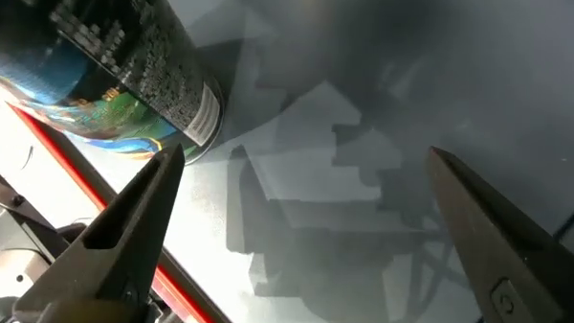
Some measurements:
Between pixel (396, 27) and pixel (150, 109), which is nearer the lens?

Pixel (150, 109).

Pixel (477, 203) is it farther from camera than pixel (225, 271)? Reply YES or NO.

NO.

Tell me if pixel (311, 31) is nearer to the camera than 15cm. Reply YES or NO.

NO.

How far from the camera would you say pixel (208, 254) is? Use cm.

17.6cm.

In this picture, how far from the camera is pixel (366, 211)? Use cm.

18.3cm.

